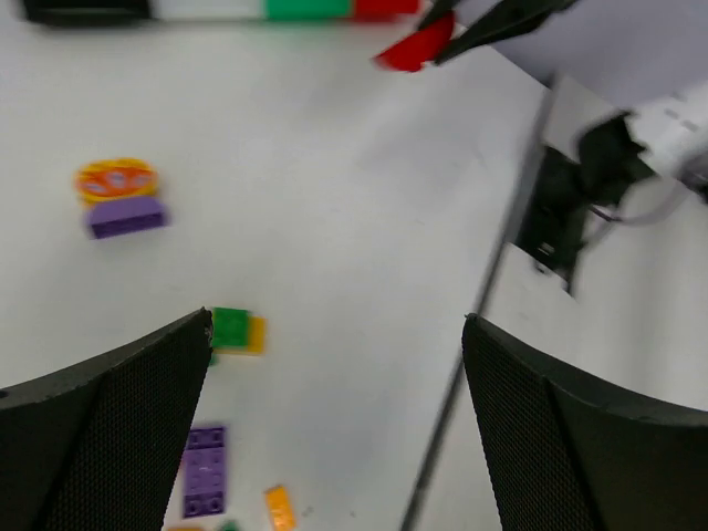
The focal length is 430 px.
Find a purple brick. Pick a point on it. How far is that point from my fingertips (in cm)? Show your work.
Where the fingertips would meet: pixel (335, 319), depth ≈ 14.9 cm
Purple brick: pixel (122, 216), depth ≈ 36.2 cm
Forward = object depth - fingertip depth = 36.2 - 14.9 = 21.3 cm
Right of the fingertips ≈ -18.8 cm
Down from the fingertips ≈ -6.1 cm
Distance = sqrt(forward^2 + right^2 + down^2) = sqrt(21.3^2 + (-18.8)^2 + (-6.1)^2) = 29.1 cm
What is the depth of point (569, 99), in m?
0.711
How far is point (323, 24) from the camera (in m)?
0.578
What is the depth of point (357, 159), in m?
0.516
